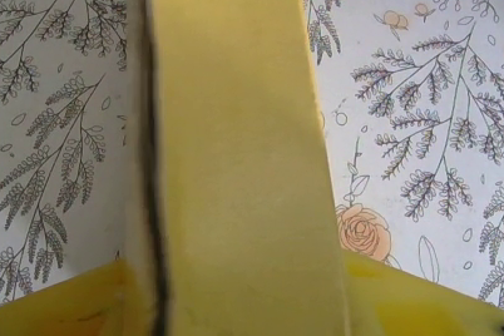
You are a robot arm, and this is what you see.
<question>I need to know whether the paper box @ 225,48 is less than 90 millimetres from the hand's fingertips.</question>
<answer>Yes.</answer>
